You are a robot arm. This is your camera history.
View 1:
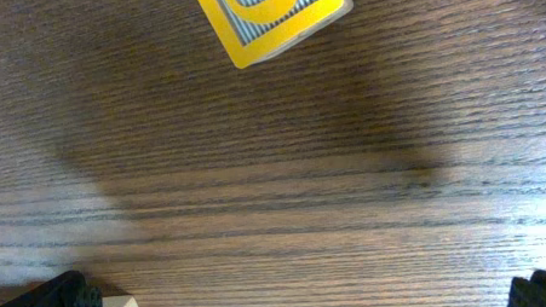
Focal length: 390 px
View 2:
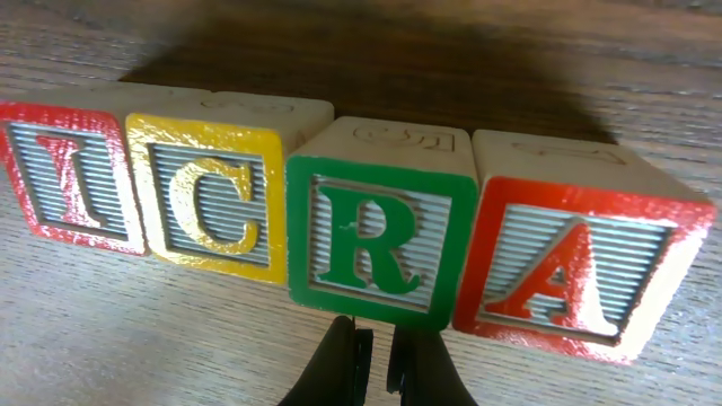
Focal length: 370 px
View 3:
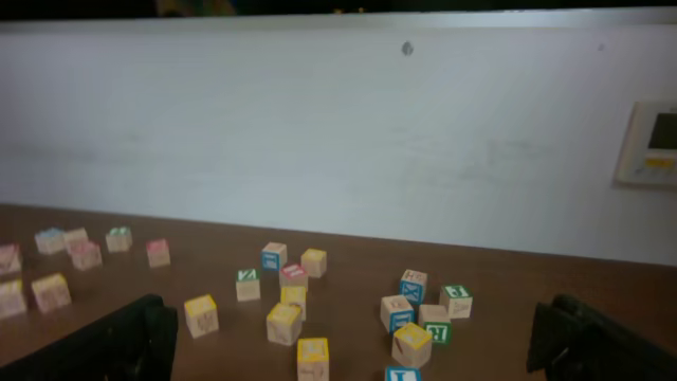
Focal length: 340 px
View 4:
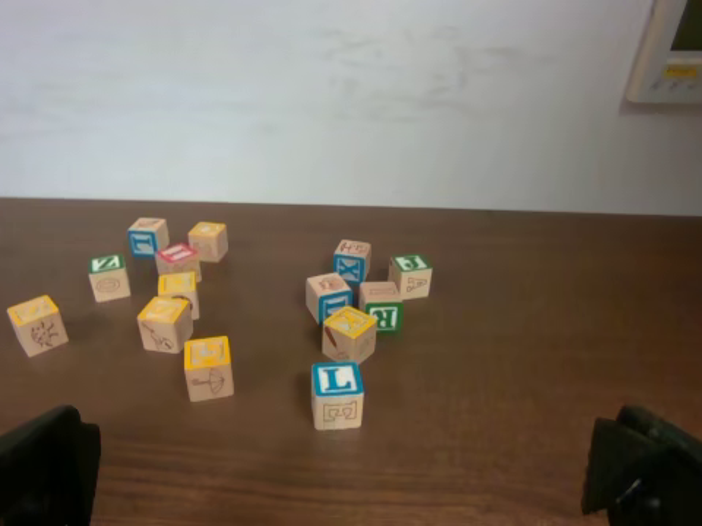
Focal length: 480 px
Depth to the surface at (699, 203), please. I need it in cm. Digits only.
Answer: 65.2
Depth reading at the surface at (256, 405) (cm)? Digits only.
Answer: 32.4
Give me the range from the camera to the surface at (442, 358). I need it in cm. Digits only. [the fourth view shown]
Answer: 37.8
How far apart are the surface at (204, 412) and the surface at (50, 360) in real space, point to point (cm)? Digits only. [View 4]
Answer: 14.1
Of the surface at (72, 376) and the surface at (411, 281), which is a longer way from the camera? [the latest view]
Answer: surface at (411, 281)
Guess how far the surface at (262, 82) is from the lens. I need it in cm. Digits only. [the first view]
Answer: 13.1
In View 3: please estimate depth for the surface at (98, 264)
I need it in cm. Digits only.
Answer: 55.6
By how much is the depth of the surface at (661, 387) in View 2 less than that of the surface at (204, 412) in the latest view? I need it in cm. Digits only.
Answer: 22.3
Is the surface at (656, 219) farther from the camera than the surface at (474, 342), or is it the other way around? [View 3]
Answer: surface at (656, 219)
